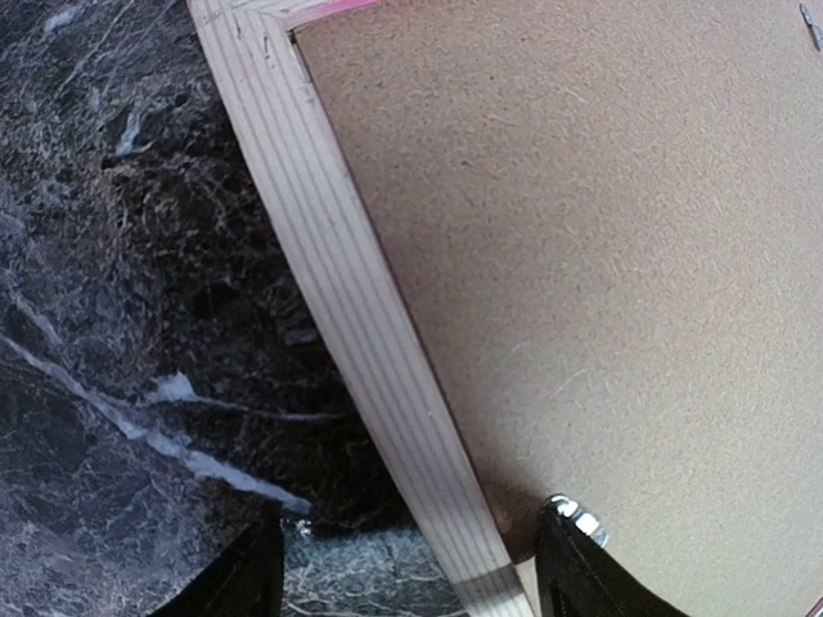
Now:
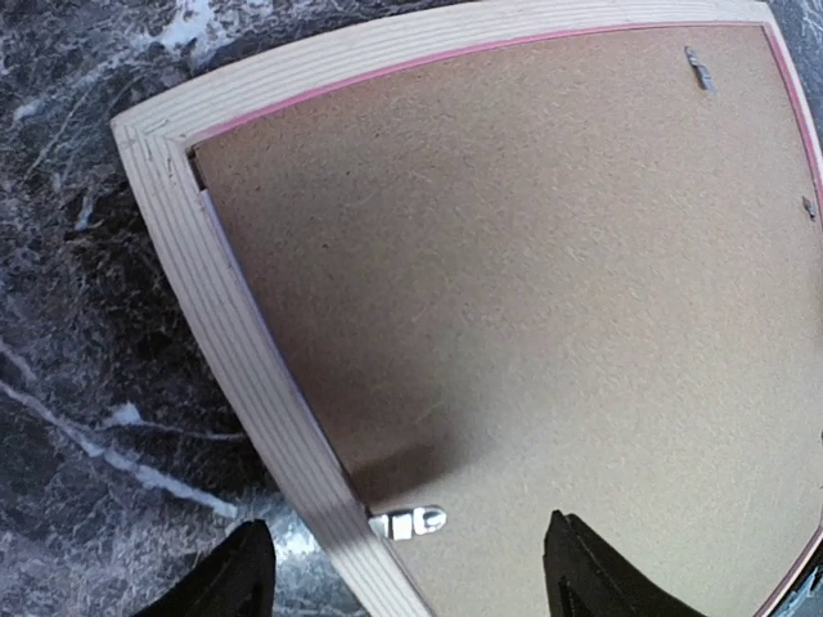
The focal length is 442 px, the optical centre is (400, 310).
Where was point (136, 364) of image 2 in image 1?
[191, 324]
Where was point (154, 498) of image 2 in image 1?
[208, 490]
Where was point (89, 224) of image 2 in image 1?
[134, 147]
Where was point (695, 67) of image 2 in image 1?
[805, 27]
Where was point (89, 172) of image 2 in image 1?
[136, 85]
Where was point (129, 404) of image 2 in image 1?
[179, 374]
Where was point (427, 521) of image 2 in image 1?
moved
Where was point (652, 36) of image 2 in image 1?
out of view
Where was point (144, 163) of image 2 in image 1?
moved
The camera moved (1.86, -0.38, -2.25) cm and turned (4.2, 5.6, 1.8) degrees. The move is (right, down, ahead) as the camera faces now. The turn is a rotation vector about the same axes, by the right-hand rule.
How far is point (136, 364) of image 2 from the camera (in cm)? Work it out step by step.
Match in image 1: (191, 324)
Lens distortion: too large to triangulate
Estimated depth ≈ 10.2 cm
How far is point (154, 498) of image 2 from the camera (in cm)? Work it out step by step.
Match in image 1: (208, 490)
Lens distortion: too large to triangulate
Estimated depth ≈ 10.5 cm
